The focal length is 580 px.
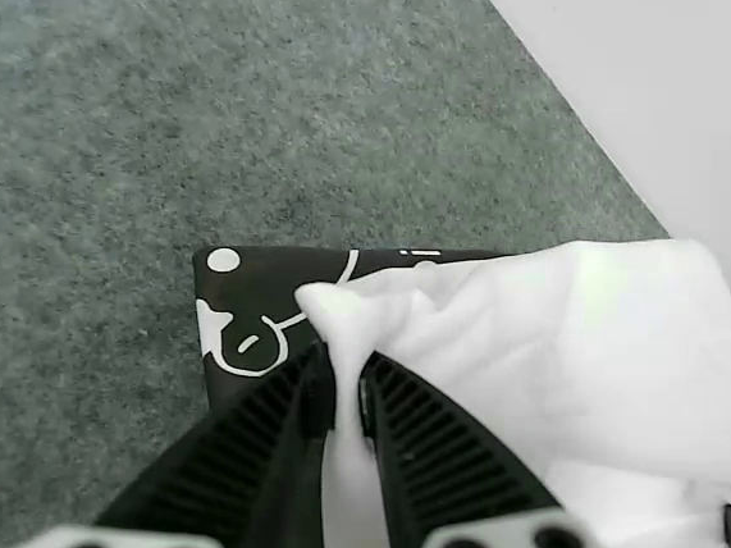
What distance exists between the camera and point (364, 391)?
125mm

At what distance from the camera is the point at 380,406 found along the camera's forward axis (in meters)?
0.112

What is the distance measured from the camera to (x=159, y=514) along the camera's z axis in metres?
0.083

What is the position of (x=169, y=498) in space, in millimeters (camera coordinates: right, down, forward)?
(-29, 33, 86)

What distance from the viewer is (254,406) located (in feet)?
0.358

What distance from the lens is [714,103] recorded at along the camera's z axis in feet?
1.330

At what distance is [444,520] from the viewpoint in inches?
3.30

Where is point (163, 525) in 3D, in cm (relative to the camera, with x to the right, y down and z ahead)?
(-2.8, 3.5, 8.1)

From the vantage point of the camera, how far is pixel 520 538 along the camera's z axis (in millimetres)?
76

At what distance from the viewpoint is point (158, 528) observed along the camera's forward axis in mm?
81

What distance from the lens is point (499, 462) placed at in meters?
0.093
